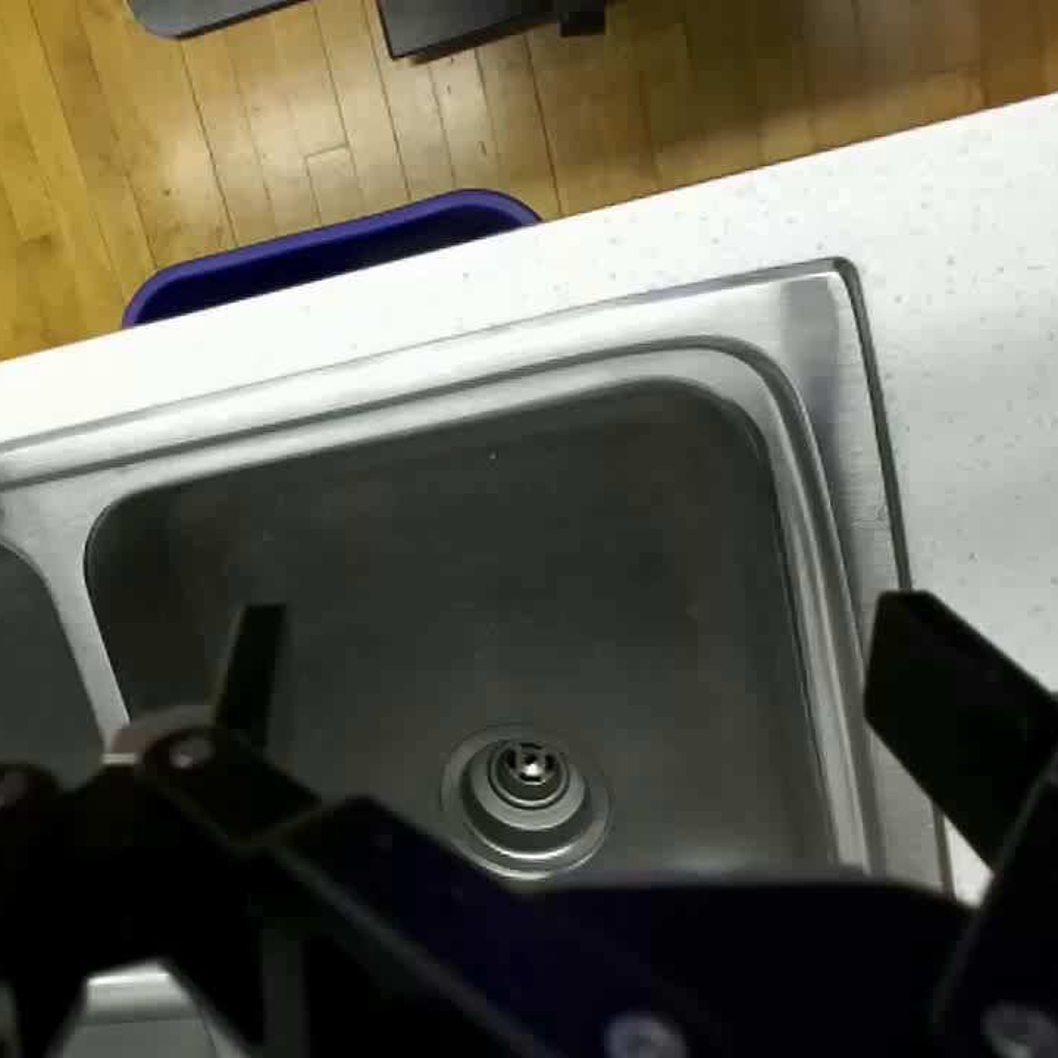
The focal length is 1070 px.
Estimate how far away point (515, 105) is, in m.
1.255
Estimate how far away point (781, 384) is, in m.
0.475
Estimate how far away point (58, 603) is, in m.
0.588
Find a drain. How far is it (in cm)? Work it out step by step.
Position in the image: (522, 788)
Opposite edges: (443, 802), (607, 802)
Size in the image = 607 − 443 = 164 px
Physical size ≈ 10.9 cm
Distance from the camera = focal length × physical size ÷ size in the image = 1070 × 10.9 ÷ 164 = 71.1 cm
